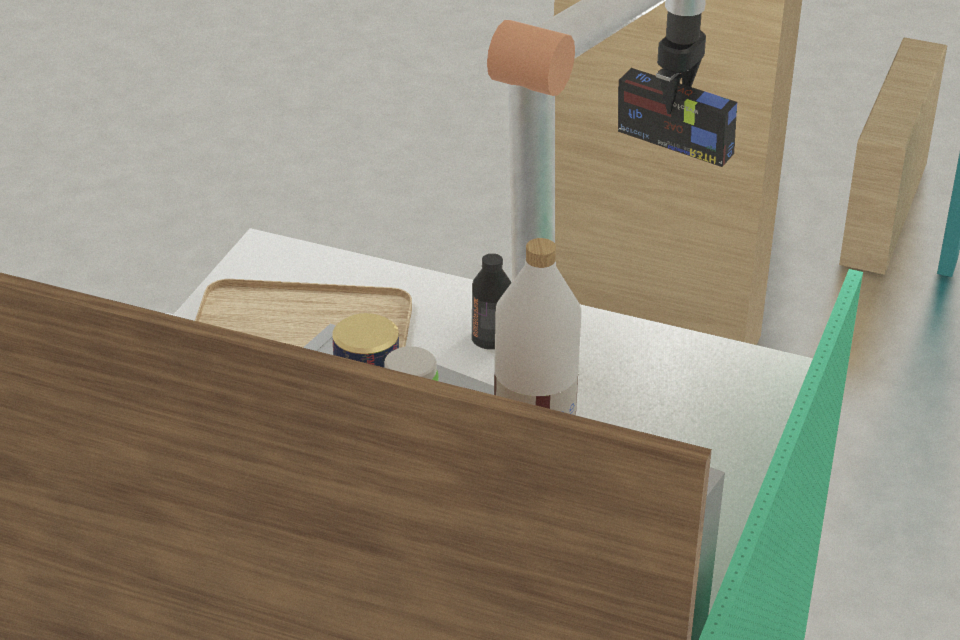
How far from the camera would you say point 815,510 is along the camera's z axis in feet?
9.186

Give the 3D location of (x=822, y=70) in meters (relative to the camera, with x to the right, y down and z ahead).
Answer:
(0.929, -0.677, 5.188)

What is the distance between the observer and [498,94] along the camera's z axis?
5058 mm

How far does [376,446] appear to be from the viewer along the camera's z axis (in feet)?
6.181

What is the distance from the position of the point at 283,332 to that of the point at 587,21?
2.438 ft

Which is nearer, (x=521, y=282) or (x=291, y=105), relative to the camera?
(x=521, y=282)

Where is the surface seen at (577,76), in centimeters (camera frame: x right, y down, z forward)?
(19.3, -48.2, 378.5)

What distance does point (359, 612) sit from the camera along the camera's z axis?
2.030 m

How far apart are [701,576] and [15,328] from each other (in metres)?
0.804

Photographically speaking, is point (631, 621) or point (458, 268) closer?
point (631, 621)

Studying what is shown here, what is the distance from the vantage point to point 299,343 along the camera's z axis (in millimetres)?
2785

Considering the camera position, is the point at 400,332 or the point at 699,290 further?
the point at 699,290

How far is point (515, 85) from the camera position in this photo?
225.3 cm

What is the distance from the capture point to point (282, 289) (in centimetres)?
289.4

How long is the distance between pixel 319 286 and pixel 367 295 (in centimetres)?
7.4

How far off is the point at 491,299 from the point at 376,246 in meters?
1.761

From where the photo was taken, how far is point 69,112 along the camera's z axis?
194.94 inches
